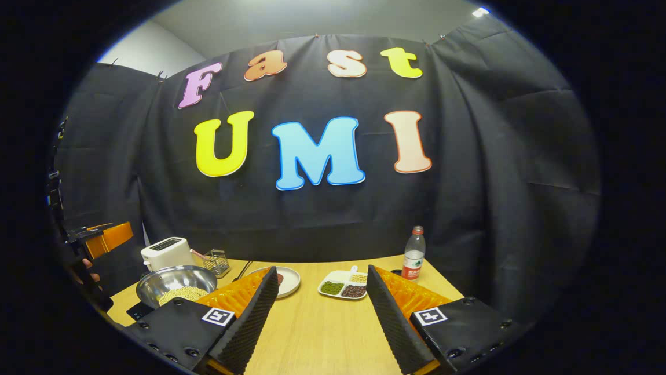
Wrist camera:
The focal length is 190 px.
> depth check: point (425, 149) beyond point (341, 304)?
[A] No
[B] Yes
B
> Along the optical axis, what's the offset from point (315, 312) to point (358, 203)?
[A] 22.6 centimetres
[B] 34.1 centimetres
B
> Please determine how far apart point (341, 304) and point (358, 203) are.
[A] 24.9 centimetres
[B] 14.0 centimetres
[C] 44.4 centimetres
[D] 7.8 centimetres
C
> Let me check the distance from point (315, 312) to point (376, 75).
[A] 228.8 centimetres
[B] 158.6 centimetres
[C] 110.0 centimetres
C
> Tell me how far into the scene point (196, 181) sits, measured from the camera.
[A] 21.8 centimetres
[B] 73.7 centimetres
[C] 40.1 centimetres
B
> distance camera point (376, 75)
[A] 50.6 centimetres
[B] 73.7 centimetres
B
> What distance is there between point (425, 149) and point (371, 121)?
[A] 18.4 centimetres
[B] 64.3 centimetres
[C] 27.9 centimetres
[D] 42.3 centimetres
C
